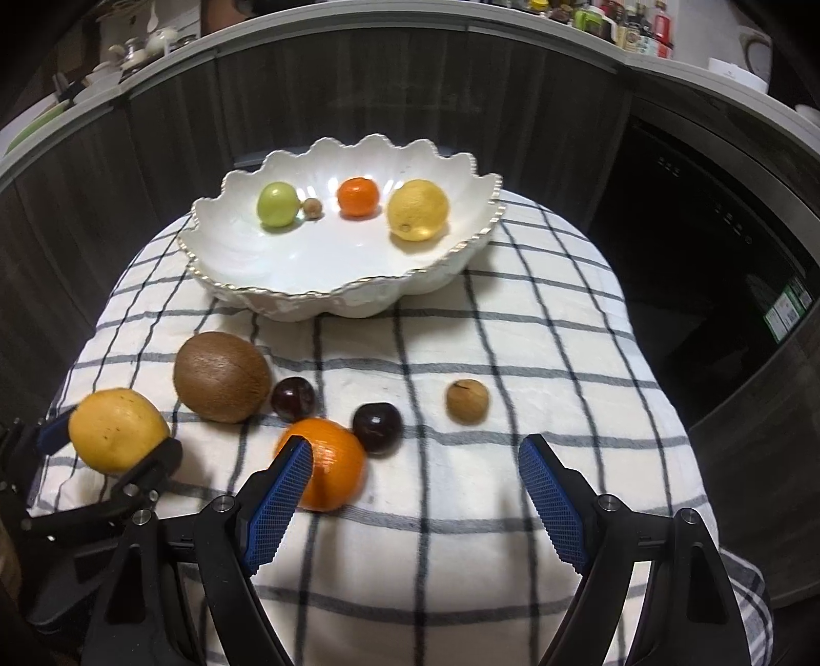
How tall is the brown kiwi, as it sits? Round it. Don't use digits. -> five centimetres
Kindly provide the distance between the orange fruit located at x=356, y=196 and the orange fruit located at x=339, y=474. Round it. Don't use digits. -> twenty-six centimetres
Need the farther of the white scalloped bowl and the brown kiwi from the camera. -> the white scalloped bowl
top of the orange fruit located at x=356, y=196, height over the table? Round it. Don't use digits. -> five centimetres
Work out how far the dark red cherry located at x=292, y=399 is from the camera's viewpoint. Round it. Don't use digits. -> seventeen centimetres
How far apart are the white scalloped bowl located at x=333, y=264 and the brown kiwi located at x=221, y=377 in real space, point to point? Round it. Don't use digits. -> fifteen centimetres
